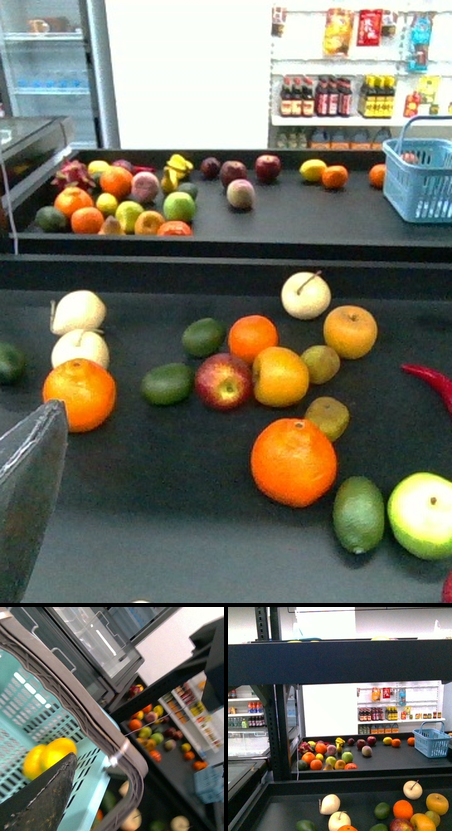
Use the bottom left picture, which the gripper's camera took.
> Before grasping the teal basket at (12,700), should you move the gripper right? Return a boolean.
False
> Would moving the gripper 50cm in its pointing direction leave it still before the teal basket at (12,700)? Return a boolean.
False
